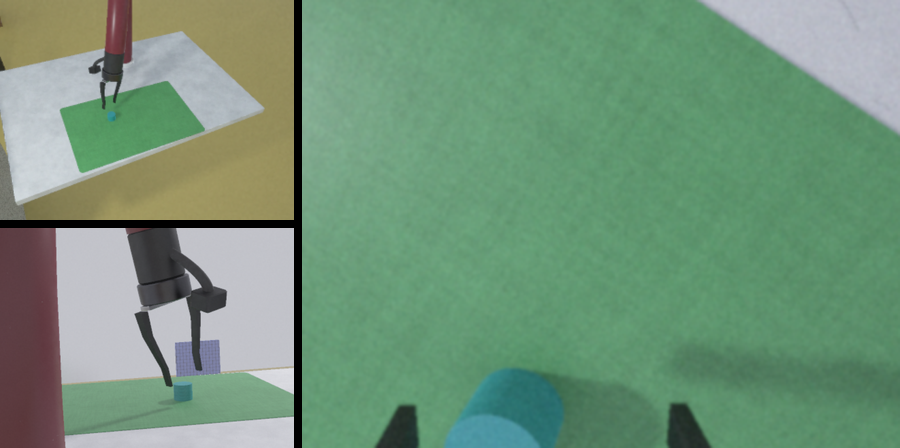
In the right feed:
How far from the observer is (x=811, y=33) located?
138 millimetres

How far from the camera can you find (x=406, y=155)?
0.159 meters

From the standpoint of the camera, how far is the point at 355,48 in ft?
0.501

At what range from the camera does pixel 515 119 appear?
0.152m
